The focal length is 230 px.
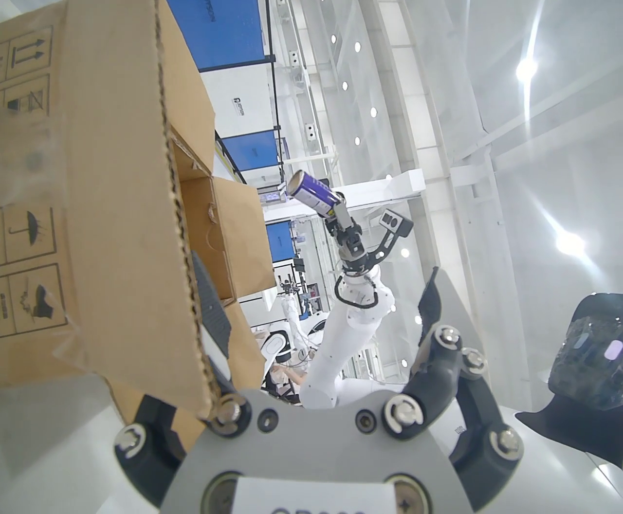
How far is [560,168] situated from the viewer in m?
3.16

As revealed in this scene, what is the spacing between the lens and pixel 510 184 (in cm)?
391.4

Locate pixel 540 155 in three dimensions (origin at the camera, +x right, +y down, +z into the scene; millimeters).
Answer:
(3458, -1574, 3368)

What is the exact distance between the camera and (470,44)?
3661mm

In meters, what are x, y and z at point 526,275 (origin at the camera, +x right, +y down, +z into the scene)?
(3.734, 0.339, 4.002)

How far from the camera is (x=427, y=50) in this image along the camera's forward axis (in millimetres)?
4437

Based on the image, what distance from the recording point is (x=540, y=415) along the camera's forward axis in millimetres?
353

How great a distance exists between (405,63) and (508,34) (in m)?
1.97

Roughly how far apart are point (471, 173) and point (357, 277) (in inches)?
206.63

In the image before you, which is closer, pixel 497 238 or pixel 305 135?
pixel 497 238

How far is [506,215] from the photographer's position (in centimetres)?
410.7

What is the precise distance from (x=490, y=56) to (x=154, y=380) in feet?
18.16

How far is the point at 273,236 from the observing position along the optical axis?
23.551 feet

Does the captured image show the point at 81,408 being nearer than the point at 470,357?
No

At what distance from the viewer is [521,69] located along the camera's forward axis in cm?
315.9

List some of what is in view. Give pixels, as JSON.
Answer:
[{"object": "can", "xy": [311, 192]}]

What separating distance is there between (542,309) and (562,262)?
0.95 m

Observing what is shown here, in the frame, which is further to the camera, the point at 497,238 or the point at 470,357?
the point at 497,238
